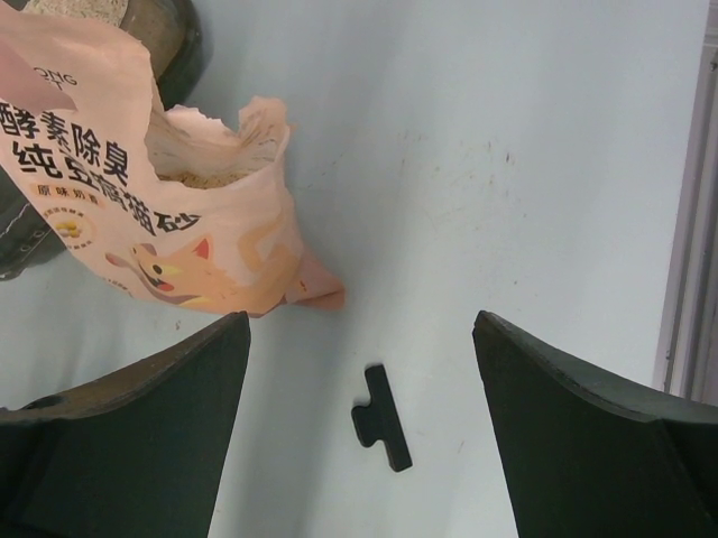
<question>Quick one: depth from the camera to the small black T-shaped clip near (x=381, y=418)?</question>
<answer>Roughly 16.6 in</answer>
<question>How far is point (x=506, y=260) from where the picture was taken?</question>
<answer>Roughly 17.2 in</answer>
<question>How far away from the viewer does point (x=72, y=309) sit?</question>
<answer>Roughly 18.3 in</answer>
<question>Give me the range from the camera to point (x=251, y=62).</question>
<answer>Roughly 18.8 in</answer>
